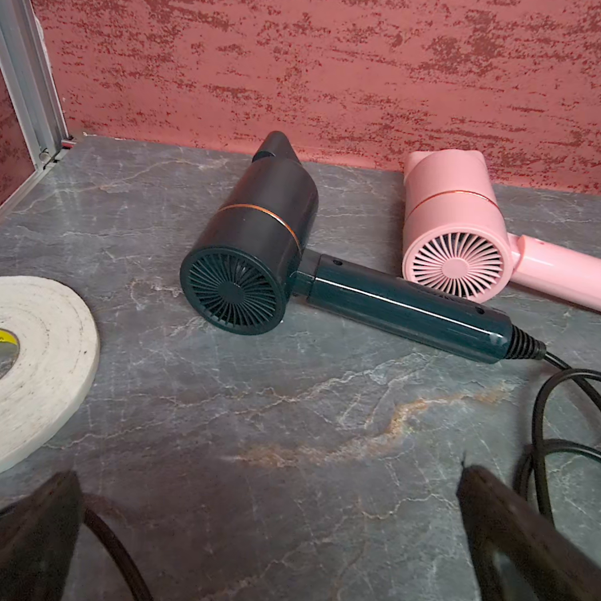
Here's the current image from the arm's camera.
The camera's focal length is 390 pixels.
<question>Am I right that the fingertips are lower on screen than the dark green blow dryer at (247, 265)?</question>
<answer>yes</answer>
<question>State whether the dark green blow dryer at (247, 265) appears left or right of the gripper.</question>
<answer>left</answer>
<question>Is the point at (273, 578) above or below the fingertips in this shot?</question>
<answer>below</answer>
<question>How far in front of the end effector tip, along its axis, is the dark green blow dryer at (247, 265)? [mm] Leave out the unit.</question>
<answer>129</answer>
